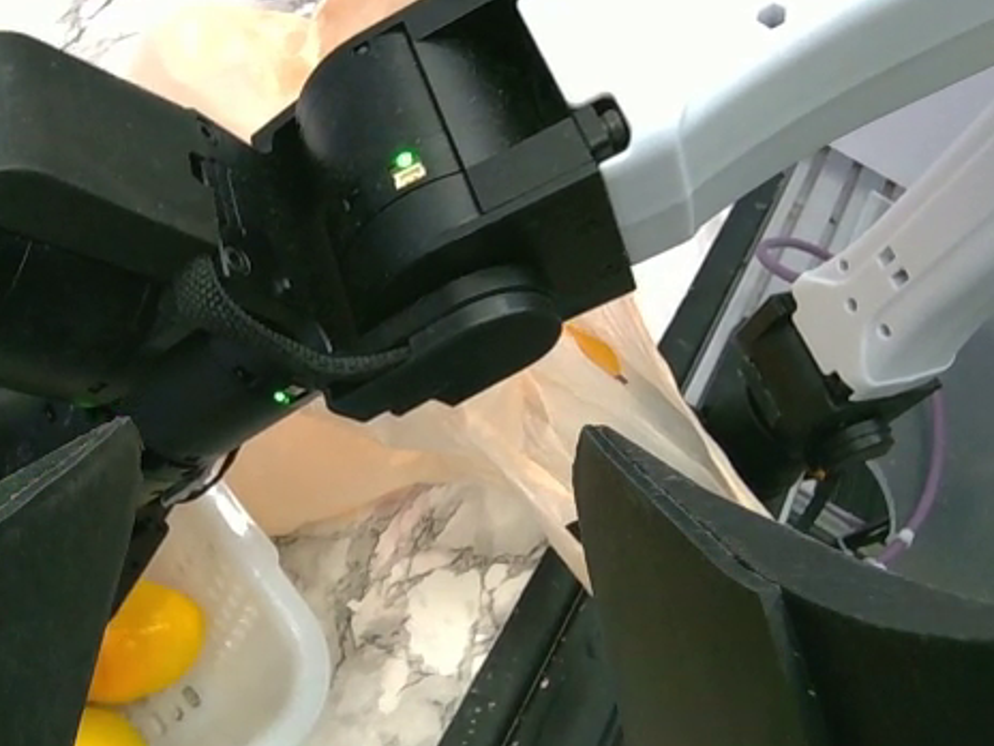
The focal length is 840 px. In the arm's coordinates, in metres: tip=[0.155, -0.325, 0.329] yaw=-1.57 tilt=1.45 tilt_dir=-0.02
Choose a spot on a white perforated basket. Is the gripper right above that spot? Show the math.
White perforated basket: pixel (206, 723)
Where the gripper would land: (283, 685)
Error right in the picture ~ -0.030 m
Error up in the picture ~ -0.001 m
Picture right, in the arm's axes = (cos(yaw), sin(yaw)) = (cos(-1.57), sin(-1.57)) = (0.001, -1.000)
Picture up, in the arm's axes = (-sin(yaw), cos(yaw)) = (1.000, 0.001)
Move = error right * picture right + error up * picture up = -0.030 * (0.001, -1.000) + (-0.001) * (1.000, 0.001) = (-0.001, 0.030) m
Target = tip + move = (0.155, -0.325) + (-0.001, 0.030) = (0.154, -0.295) m
Length of the move = sqrt((-0.001)**2 + 0.030**2) = 0.030 m
Lined up (within 0.02 m)? 0.030 >= 0.02, so no
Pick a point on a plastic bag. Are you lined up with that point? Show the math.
Plastic bag: pixel (236, 63)
Where the gripper would land: (283, 685)
Error right in the picture ~ -0.047 m
Error up in the picture ~ 0.277 m
Picture right, in the arm's axes = (cos(yaw), sin(yaw)) = (cos(-1.57), sin(-1.57)) = (0.001, -1.000)
Picture up, in the arm's axes = (-sin(yaw), cos(yaw)) = (1.000, 0.001)
Move = error right * picture right + error up * picture up = -0.047 * (0.001, -1.000) + 0.277 * (1.000, 0.001) = (0.277, 0.047) m
Target = tip + move = (0.155, -0.325) + (0.277, 0.047) = (0.432, -0.278) m
Length of the move = sqrt(0.277**2 + 0.047**2) = 0.281 m
Lined up (within 0.02 m)? 0.281 >= 0.02, so no
